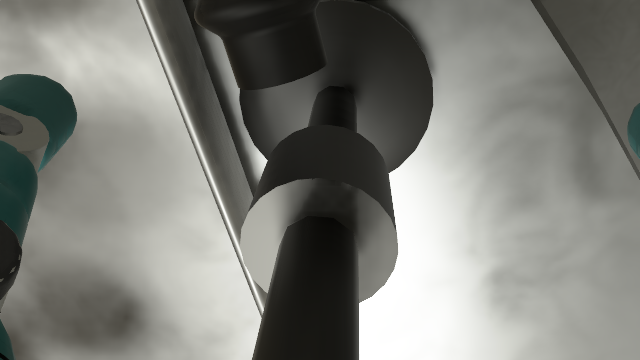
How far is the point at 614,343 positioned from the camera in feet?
1.078

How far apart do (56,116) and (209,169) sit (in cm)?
13.2

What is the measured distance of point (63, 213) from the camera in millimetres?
304

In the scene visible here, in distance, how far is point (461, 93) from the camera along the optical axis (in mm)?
262

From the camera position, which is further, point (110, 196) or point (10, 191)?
point (110, 196)

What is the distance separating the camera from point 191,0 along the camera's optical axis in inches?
9.83

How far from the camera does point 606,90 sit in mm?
1088

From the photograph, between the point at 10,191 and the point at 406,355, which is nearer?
the point at 10,191

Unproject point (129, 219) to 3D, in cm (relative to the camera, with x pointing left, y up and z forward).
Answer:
(11.4, -2.4, 30.3)

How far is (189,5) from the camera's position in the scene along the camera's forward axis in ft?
0.823

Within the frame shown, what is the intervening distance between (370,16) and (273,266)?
0.473 feet

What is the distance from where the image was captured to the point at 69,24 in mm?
254

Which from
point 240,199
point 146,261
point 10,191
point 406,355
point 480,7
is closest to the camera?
point 10,191

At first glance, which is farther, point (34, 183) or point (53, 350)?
point (53, 350)

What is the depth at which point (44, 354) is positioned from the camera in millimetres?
358

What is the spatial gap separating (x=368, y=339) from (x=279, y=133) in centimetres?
16.2

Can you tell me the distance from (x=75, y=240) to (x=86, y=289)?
3.8 cm

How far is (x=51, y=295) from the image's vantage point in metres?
0.333

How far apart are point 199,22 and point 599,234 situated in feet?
0.869

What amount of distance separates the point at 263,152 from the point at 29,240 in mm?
164

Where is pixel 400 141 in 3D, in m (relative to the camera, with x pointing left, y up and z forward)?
(-0.042, 0.020, 0.262)

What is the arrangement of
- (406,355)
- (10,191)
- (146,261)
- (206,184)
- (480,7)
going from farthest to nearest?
(406,355) → (146,261) → (206,184) → (480,7) → (10,191)

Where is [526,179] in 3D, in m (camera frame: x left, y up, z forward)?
(-0.115, 0.000, 0.281)
